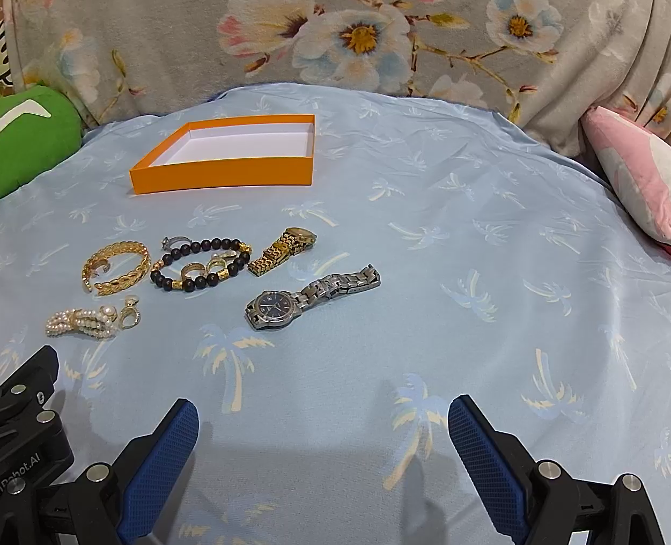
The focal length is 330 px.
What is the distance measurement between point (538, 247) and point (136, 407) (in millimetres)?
344

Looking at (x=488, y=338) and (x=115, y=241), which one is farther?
(x=115, y=241)

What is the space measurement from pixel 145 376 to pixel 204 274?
0.084 m

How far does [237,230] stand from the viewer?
0.263m

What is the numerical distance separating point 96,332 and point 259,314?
106mm

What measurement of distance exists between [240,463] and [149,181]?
0.316 m

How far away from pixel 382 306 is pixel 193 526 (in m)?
0.158

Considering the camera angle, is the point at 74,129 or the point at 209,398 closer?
the point at 209,398

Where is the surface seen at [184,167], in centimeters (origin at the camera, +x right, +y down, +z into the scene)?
(-15.7, -11.5, 31.3)

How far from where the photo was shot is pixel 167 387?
145mm

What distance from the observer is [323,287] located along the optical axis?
0.198m

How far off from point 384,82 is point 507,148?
263mm

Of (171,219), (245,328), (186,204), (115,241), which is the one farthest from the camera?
(186,204)

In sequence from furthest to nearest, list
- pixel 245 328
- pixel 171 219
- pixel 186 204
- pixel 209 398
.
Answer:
pixel 186 204 > pixel 171 219 > pixel 245 328 > pixel 209 398

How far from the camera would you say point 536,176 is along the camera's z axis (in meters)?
0.462

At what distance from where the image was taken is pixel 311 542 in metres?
0.094

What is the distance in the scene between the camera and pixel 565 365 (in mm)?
167

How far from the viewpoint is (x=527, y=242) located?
285 millimetres

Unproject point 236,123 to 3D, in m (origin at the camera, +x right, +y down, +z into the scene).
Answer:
(-0.151, -0.239, 0.471)

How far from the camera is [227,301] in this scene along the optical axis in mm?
196

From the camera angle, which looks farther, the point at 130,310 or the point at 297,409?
the point at 130,310

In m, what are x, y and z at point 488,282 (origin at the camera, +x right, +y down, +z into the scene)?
(0.113, 0.005, 0.227)

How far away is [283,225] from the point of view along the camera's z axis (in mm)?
271
